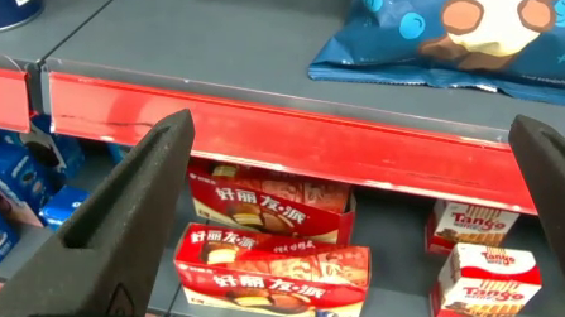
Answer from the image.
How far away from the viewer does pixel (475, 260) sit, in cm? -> about 49.7cm
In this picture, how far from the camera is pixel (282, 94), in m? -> about 0.263m
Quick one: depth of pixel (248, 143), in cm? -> about 27.2cm
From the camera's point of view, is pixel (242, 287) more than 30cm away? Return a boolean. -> true
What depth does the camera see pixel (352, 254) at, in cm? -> about 52.8cm
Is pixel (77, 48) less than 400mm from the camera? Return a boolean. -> true
